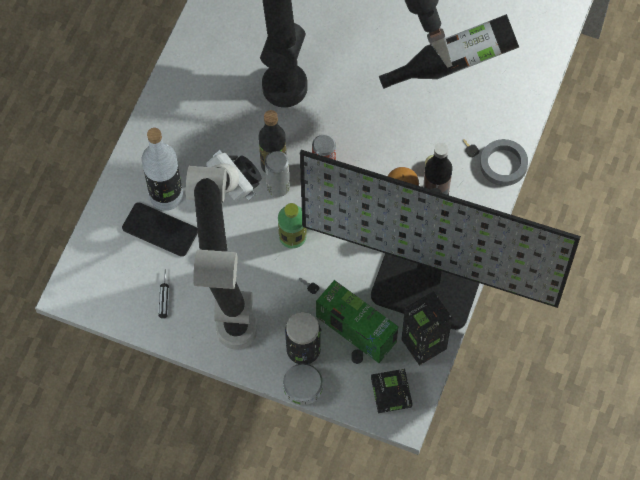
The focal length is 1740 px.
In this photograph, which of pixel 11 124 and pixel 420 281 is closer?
pixel 420 281

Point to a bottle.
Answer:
(438,170)

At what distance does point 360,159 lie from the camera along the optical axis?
3.987 m

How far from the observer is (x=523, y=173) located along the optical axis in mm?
3943

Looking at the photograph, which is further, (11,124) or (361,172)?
(11,124)

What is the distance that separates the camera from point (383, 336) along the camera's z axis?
370.7 centimetres

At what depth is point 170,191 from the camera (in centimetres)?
385.6

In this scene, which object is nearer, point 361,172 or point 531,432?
point 361,172

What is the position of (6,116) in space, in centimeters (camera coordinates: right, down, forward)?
(-87.5, -34.5, 486.0)

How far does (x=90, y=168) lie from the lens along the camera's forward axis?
15.724ft

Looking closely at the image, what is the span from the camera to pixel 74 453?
4.460m

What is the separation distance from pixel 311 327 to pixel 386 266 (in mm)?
284

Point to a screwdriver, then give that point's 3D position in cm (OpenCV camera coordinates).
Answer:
(163, 299), at (-34.4, 13.1, 382.6)

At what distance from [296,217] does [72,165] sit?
3.923 feet

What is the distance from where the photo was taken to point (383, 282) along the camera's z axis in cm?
385.1

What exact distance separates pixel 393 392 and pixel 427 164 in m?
0.505

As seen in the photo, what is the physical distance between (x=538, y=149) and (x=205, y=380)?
1125 mm

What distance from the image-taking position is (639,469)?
14.549ft

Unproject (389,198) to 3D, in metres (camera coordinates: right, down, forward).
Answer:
(0.141, -0.084, 3.524)
